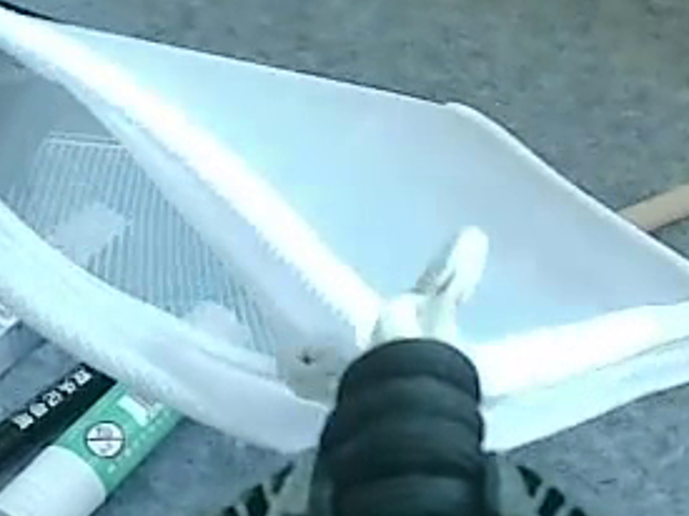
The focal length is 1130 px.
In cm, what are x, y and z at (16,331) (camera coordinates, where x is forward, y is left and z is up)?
(33.0, 9.2, -2.1)

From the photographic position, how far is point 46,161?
18.5 centimetres

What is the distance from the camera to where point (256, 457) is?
0.309m

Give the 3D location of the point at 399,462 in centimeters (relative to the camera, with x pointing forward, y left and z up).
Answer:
(12.0, -0.6, -2.2)

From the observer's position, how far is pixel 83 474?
28.9 cm

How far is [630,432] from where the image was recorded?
0.317 meters

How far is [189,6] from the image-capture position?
466mm

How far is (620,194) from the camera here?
1.289ft

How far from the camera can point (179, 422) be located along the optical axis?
1.044 feet

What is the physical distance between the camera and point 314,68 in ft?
1.441

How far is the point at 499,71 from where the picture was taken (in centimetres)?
44.3

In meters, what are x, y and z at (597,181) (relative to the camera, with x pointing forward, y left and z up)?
(0.397, -0.090, 0.027)

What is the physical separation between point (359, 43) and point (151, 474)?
0.696 feet
